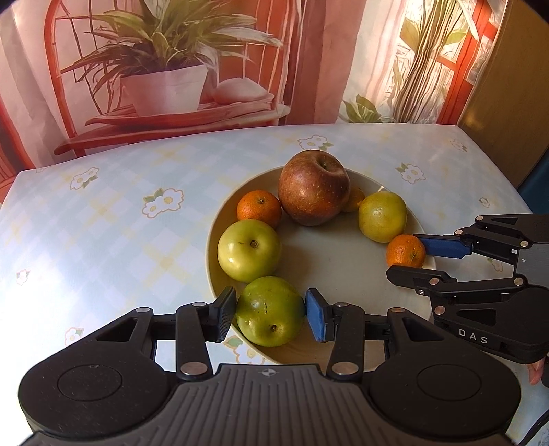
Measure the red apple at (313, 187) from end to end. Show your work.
Physical span ≈ 5.9 cm
Opposite edges: (290, 159), (336, 215)
Span in pixels = √((336 − 290)² + (215 − 159)²) = 72 px
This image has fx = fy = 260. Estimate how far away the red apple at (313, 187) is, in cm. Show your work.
Distance from the camera = focal length × physical span / span in pixels = 260 × 5.9 / 72 = 21.3 cm
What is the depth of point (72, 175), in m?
0.267
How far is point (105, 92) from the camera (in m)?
0.309
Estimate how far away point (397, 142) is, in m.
0.342
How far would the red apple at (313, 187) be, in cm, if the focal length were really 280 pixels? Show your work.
Distance from the camera = focal length × physical span / span in pixels = 280 × 5.9 / 72 = 22.9 cm
